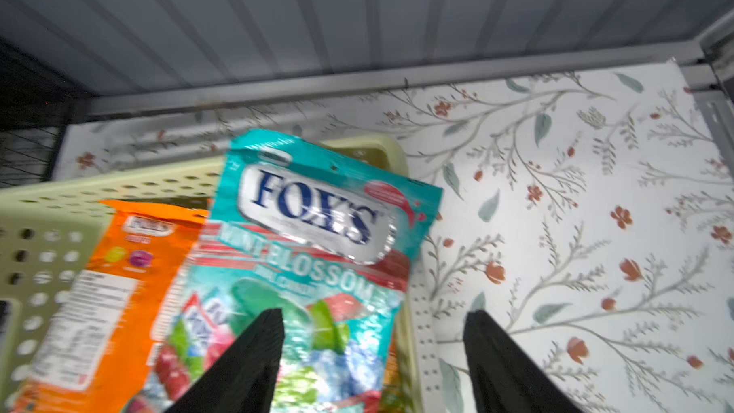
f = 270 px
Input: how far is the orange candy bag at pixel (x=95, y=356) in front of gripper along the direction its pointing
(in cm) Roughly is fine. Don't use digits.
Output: Four centimetres.
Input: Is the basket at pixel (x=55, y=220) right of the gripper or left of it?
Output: Left.
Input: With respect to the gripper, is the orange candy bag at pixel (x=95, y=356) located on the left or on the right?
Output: Left.
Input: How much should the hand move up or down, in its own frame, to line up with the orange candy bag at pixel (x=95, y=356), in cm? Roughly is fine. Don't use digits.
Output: Nine centimetres down.
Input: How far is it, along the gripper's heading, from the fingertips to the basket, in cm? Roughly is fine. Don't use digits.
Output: Ten centimetres.
